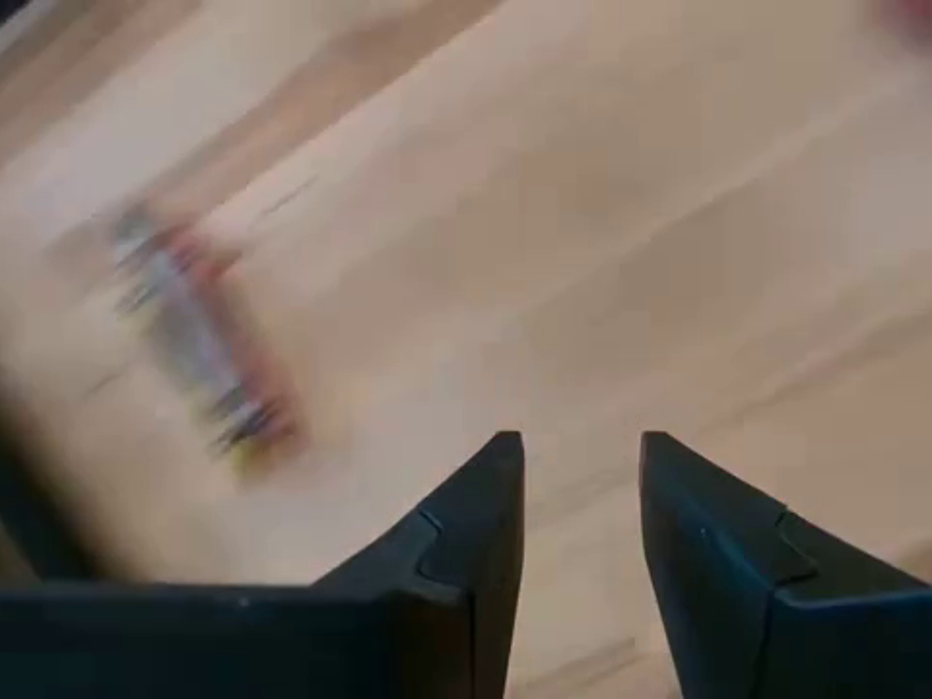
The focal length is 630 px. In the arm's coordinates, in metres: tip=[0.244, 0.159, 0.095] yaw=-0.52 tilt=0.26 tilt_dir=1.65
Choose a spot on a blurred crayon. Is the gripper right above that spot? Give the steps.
Blurred crayon: at (202, 350)
Where the gripper would land: (610, 369)
Error right in the picture ≈ -0.149 m
Error up in the picture ≈ 0.006 m
Picture right, in the arm's axes = (cos(yaw), sin(yaw)) = (cos(-0.52), sin(-0.52)) = (0.868, -0.497)
Picture up, in the arm's axes = (-sin(yaw), cos(yaw)) = (0.497, 0.868)
Move = error right * picture right + error up * picture up = -0.149 * (0.868, -0.497) + 0.006 * (0.497, 0.868) = (-0.126, 0.079) m
New position = tip + move = (0.244, 0.159) + (-0.126, 0.079) = (0.118, 0.238) m
Length of the move = sqrt((-0.126)^2 + 0.079^2) = 0.149 m
Lined up (within 0.02 m)? 0.149 >= 0.02, so no
